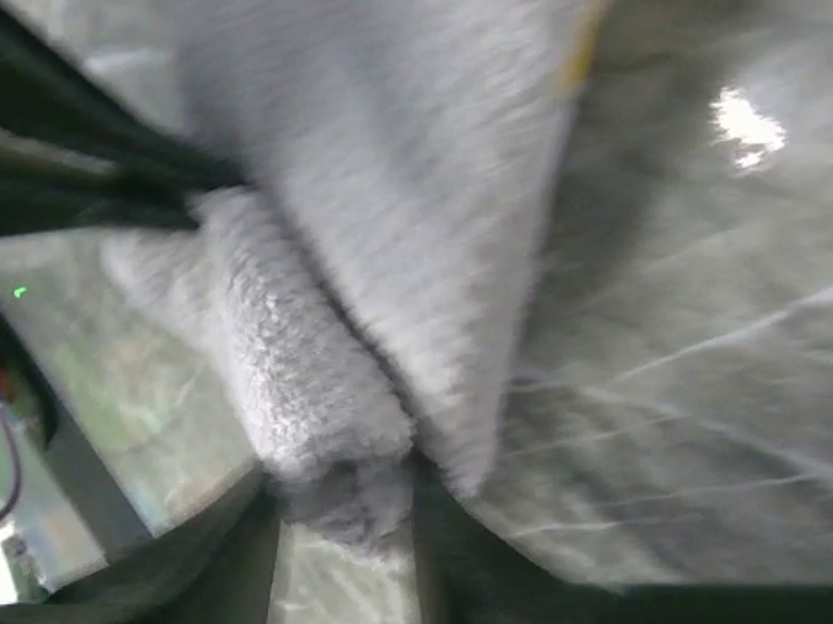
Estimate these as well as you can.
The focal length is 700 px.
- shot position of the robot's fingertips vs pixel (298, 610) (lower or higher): higher
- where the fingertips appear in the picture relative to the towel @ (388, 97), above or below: below
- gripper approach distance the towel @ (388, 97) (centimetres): 4
